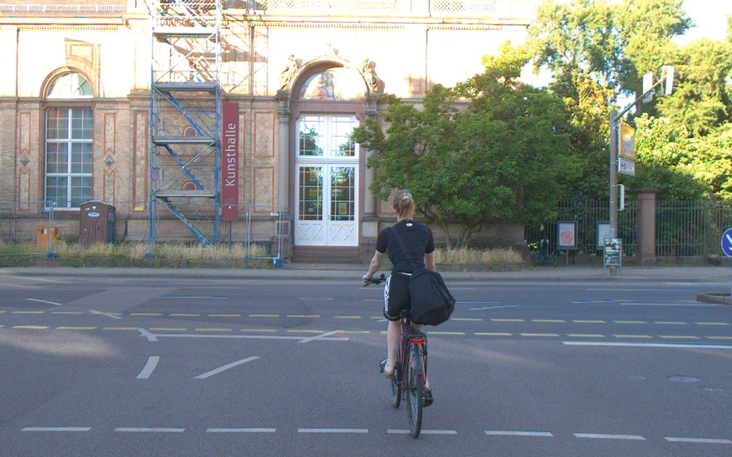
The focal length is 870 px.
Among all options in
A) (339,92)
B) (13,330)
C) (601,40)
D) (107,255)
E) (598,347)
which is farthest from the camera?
(601,40)

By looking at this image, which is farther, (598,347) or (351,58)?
(351,58)

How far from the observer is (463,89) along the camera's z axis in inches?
1349

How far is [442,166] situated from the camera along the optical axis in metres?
31.3

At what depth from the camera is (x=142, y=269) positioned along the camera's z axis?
30.6m

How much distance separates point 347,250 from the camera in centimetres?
3584

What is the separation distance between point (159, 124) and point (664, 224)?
73.2 ft

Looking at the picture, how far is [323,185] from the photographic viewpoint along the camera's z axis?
36392 mm

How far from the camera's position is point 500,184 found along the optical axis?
32.5m

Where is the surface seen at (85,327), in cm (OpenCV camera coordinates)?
(-427, 144, 1323)

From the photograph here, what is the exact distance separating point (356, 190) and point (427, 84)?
5173 millimetres

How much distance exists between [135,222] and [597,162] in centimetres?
2122

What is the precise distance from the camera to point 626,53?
65.5 meters

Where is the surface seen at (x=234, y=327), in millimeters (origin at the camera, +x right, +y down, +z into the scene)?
(-2024, 1453, 13476)

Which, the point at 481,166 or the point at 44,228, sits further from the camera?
the point at 44,228

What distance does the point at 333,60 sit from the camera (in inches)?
1399

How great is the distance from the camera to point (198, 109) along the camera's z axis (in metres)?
35.9

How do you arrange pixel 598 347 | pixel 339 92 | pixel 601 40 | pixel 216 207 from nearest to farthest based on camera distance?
pixel 598 347 → pixel 216 207 → pixel 339 92 → pixel 601 40

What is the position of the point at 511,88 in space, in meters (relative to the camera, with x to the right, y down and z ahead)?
(6.03, -5.53, 36.39)

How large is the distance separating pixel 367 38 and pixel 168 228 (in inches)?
437

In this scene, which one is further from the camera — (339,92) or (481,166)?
(339,92)

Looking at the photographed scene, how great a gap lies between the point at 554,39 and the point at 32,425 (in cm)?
6996

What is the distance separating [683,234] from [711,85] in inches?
1219
